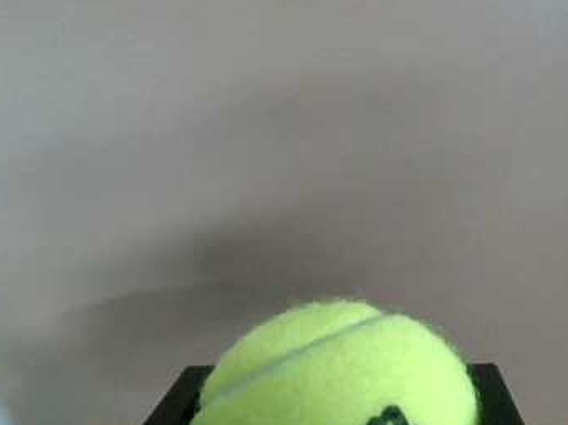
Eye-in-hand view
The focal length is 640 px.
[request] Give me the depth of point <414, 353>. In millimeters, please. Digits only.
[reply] 125
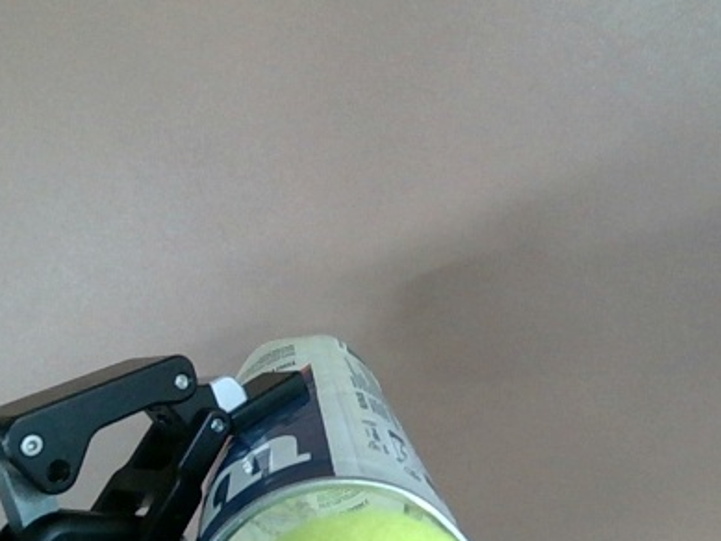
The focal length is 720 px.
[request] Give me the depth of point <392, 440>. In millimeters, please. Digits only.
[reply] 193
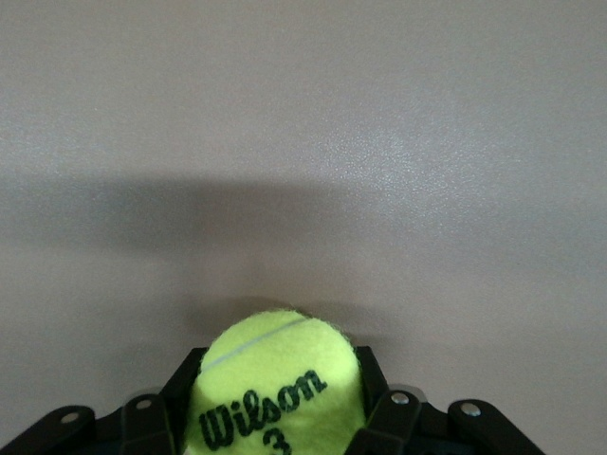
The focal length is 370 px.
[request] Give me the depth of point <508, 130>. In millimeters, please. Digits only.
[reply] 155
